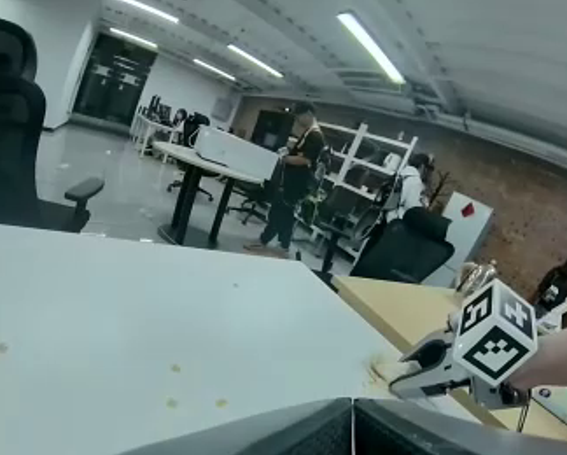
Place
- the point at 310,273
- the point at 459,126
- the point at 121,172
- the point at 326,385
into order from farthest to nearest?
1. the point at 121,172
2. the point at 459,126
3. the point at 310,273
4. the point at 326,385

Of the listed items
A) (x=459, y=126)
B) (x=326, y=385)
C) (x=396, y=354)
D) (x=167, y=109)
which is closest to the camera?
(x=326, y=385)

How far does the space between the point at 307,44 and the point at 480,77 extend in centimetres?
256.6

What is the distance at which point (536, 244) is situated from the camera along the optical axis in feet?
7.474

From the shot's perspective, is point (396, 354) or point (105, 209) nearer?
point (396, 354)

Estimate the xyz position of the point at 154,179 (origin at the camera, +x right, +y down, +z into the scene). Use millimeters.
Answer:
(-2006, -773, 4155)

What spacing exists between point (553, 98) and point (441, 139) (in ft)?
5.649

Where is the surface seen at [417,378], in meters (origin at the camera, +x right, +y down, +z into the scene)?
(0.161, 0.188, 0.264)

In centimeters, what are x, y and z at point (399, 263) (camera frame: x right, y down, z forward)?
(70.3, 20.8, 149.1)

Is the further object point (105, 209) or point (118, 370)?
point (105, 209)

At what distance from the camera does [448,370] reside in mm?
234

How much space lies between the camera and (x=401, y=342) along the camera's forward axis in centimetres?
47.5

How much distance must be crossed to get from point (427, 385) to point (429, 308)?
536 millimetres

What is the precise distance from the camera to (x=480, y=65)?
2.248 meters

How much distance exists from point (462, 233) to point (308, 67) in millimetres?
3977

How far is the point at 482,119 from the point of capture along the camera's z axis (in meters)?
3.184

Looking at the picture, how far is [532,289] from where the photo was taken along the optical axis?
2188 millimetres

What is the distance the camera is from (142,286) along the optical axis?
1.175 ft

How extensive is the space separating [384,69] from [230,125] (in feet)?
12.809

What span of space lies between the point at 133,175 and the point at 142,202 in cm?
119.1

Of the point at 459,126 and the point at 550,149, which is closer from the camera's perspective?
the point at 550,149

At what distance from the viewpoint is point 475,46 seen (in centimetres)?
205.3

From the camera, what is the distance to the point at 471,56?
7.314 ft
